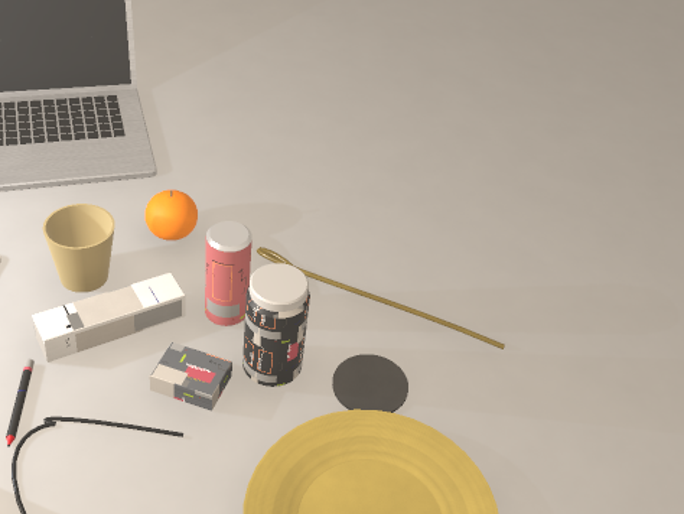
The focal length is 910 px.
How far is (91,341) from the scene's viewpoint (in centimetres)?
109.0

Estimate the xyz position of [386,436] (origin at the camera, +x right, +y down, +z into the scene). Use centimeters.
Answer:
(5.0, 20.1, 103.2)

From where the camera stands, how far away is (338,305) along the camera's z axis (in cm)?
119.1

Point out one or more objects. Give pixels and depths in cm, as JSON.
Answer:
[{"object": "coaster", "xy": [370, 383], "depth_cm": 109.7}, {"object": "laptop", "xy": [19, 77], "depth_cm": 141.9}]

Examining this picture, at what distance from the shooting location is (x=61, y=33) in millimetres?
1406

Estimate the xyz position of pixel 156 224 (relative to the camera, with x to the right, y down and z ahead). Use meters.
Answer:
(-0.243, -0.043, 1.209)

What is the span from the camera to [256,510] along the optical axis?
944mm

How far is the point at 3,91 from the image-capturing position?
1.422 meters

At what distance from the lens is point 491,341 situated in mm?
1164

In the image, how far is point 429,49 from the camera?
5.598ft

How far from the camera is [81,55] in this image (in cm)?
143.1
